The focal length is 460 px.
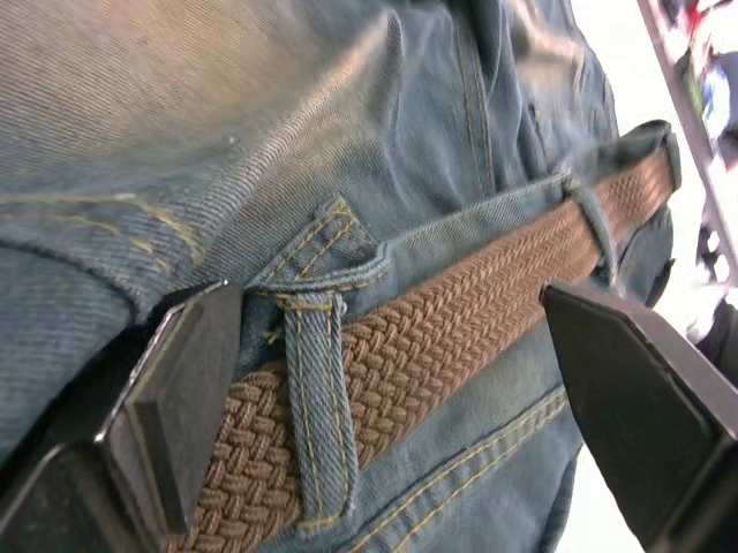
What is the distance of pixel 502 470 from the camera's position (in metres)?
0.166

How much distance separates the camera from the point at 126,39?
11.6cm

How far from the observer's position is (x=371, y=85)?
17.2cm

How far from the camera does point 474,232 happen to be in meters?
0.168

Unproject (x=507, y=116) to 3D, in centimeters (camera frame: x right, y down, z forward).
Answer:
(7.5, -8.5, 24.2)

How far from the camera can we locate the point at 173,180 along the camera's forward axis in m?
0.090

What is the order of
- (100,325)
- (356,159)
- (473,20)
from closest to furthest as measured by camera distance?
1. (100,325)
2. (356,159)
3. (473,20)

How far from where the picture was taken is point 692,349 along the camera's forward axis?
6.8cm

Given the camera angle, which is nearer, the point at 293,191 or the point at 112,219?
the point at 112,219

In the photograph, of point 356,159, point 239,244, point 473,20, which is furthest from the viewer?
point 473,20

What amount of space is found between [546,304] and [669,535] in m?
0.047

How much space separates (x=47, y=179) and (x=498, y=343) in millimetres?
129

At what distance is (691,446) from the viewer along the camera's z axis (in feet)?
0.197

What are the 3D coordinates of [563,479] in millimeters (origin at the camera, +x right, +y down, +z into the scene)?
(87, 91, 199)

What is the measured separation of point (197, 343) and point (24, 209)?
3.4 centimetres

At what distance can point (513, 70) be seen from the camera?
0.824 ft

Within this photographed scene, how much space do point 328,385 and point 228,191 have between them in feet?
0.158

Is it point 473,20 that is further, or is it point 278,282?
point 473,20

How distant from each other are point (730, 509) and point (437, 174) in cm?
15.5

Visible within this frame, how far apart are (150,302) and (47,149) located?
4.9 centimetres

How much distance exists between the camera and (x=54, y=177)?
0.282ft

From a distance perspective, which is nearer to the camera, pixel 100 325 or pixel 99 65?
pixel 100 325

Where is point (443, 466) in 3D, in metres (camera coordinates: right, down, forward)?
(0.024, 0.060, 0.142)
